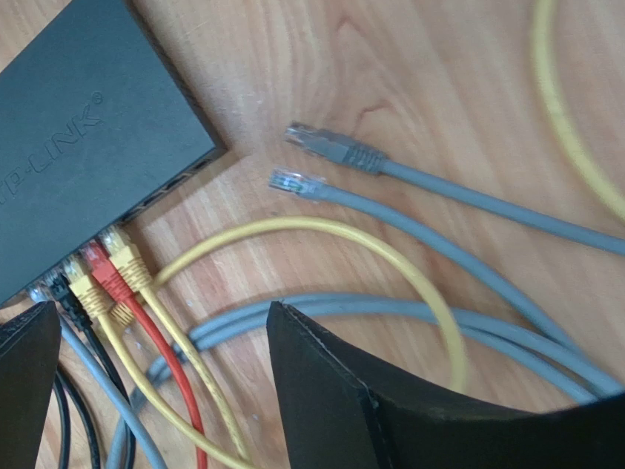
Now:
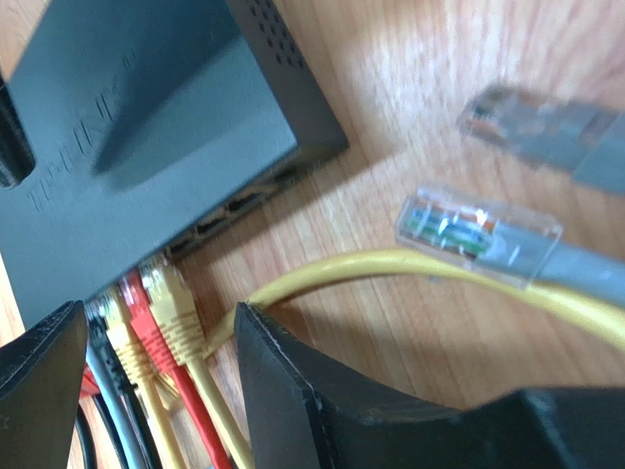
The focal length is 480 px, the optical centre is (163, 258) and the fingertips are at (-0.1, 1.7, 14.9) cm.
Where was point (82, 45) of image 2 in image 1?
[53, 86]
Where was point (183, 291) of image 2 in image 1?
[131, 244]
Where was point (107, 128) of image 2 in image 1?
[76, 140]
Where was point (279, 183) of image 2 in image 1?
[195, 171]
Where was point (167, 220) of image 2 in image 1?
[129, 197]
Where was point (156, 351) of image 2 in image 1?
[114, 288]
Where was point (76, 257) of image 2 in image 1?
[46, 233]
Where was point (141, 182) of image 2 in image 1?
[108, 173]
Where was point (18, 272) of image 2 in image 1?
out of view
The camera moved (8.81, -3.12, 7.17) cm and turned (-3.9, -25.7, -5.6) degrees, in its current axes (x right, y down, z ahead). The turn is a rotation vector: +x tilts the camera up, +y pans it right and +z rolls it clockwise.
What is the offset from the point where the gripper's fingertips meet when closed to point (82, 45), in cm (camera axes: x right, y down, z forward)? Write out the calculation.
Same point in image 1: (53, 86)
Lens distortion: small
With the camera's turn undone = (53, 86) rotated by (3.9, 25.7, 5.6) degrees = (292, 47)
Parallax in x = 292 - 82 = 210 px
Pixels from centre = 292 - 163 = 129 px
Depth = (focal length · move right - pixels from centre · move ahead) / parallax = (480 · 8.81 - 129 · 7.17) / 210 = (4228.8 - 924.93) / 210 = 3303.87 / 210 = 15.7 cm
Right of the camera = (x - centre x) · depth / focal length = (82 - 163) · 15.7 / 480 = -2.6 cm
Down from the camera = (y - centre y) · depth / focal length = (45 - 258) · 15.7 / 480 = -7.0 cm
From the fingertips = (right, down, depth) - fingertips = (-2.6, -7.0, 15.7) - (-0.1, 1.7, 14.9) = (-2.5, -8.7, 0.8) cm
Between the fingers? no
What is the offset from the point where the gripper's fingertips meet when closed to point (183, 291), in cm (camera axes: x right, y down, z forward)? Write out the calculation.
Same point in image 1: (131, 244)
Lens distortion: small
With the camera's turn undone = (131, 244) rotated by (3.9, 25.7, 5.6) degrees = (359, 216)
Parallax in x = 359 - 183 = 176 px
Pixels from centre = 359 - 163 = 196 px
Depth = (focal length · move right - pixels from centre · move ahead) / parallax = (480 · 8.81 - 196 · 7.17) / 176 = (4228.8 - 1405.32) / 176 = 2823.48 / 176 = 16.0 cm
Right of the camera = (x - centre x) · depth / focal length = (183 - 163) · 16.0 / 480 = 0.7 cm
Down from the camera = (y - centre y) · depth / focal length = (291 - 258) · 16.0 / 480 = 1.1 cm
From the fingertips = (right, down, depth) - fingertips = (0.7, 1.1, 16.0) - (-0.1, 1.7, 14.9) = (0.8, -0.6, 1.1) cm
Between the fingers? maybe
